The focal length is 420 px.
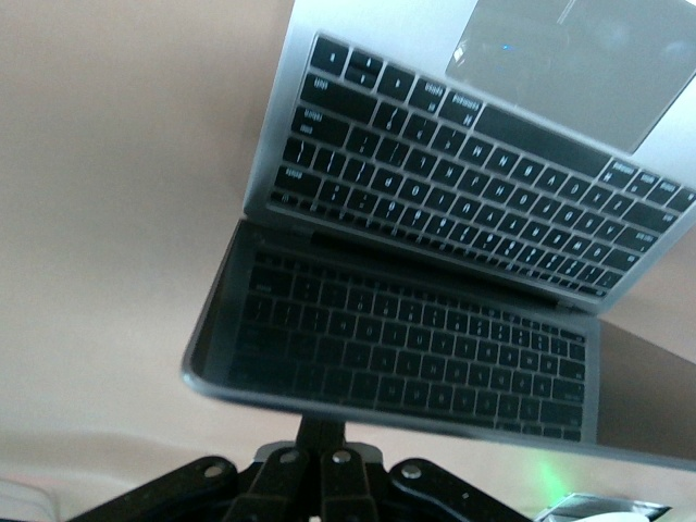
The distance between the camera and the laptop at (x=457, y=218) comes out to 28 centimeters.
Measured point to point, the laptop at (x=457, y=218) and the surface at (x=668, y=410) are 21 centimeters apart.
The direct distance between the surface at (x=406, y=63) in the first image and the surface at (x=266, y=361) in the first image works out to 17 centimeters.
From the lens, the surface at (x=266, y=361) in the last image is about 19 centimeters away.
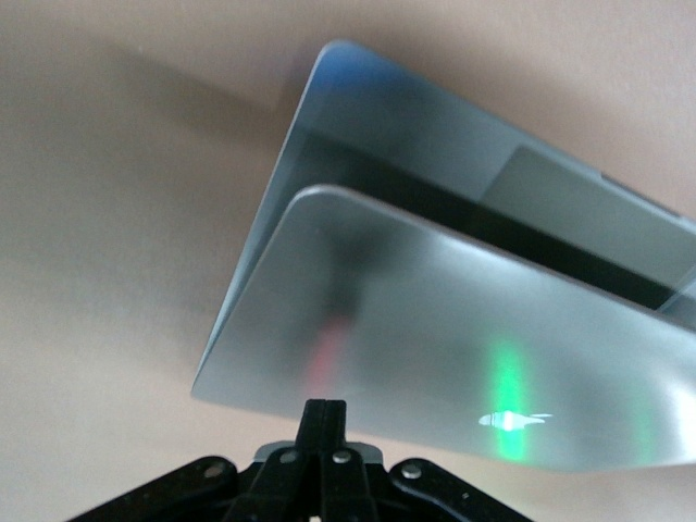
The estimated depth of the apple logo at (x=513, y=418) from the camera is 27 centimeters.
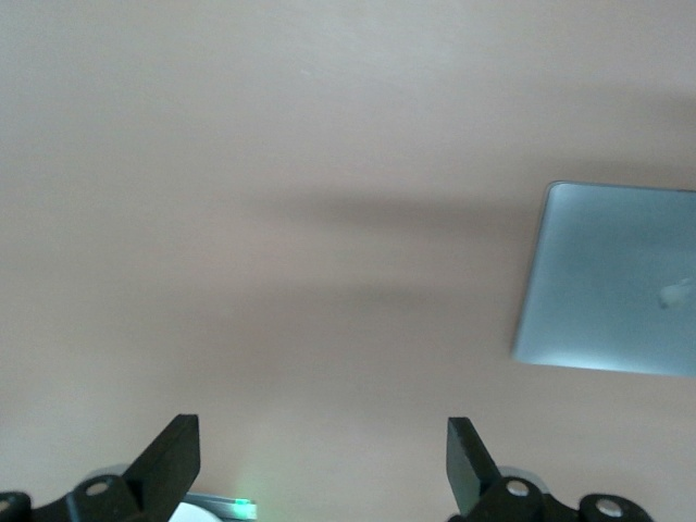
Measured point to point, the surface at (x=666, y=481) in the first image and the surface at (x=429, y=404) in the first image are 56 centimeters apart.
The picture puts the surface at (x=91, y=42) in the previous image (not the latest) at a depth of 14 centimeters.
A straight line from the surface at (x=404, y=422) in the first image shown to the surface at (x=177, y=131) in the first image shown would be 20 centimeters long.
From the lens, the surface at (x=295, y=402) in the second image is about 26 centimeters away.
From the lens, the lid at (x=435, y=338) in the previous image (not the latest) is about 21 centimeters away.
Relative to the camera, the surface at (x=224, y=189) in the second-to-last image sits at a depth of 18 centimeters.
